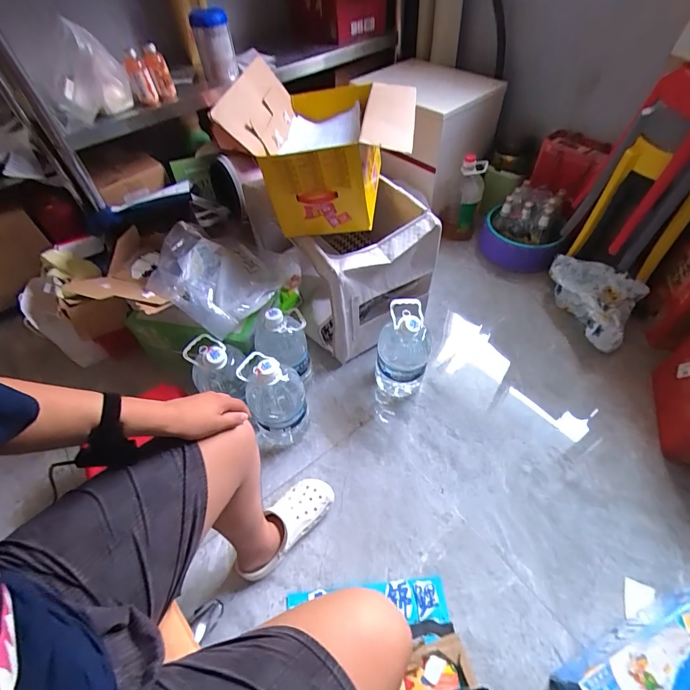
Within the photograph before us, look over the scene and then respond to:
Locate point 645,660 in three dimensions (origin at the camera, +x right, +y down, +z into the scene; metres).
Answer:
(0.543, 0.570, 0.679)

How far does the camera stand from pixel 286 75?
4.490 feet

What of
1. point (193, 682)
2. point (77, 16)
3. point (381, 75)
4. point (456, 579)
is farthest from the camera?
point (381, 75)

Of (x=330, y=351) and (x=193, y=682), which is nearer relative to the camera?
(x=193, y=682)

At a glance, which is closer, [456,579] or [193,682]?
[193,682]

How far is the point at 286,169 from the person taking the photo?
0.932m

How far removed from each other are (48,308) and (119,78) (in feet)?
2.519

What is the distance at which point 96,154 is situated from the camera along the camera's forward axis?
4.458 ft

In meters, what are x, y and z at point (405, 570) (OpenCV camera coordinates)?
(0.149, 0.555, 0.926)

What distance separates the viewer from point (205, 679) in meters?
0.415

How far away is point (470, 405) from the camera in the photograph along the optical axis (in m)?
1.217

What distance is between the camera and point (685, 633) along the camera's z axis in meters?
0.696

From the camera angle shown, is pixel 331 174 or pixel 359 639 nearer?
pixel 359 639

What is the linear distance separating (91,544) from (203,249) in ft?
2.496

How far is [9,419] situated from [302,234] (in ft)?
2.811

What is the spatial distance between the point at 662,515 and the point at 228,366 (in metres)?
1.199

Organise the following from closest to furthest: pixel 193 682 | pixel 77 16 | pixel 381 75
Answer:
1. pixel 193 682
2. pixel 77 16
3. pixel 381 75

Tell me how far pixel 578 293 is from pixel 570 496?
0.689 metres

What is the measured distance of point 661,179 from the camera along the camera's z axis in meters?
1.039

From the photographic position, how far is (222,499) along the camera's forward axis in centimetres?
59.3

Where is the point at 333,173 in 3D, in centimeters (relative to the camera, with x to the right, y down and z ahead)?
(-2.8, -43.4, 95.0)

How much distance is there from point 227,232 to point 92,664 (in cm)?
131.4

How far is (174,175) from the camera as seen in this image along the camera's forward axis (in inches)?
56.43
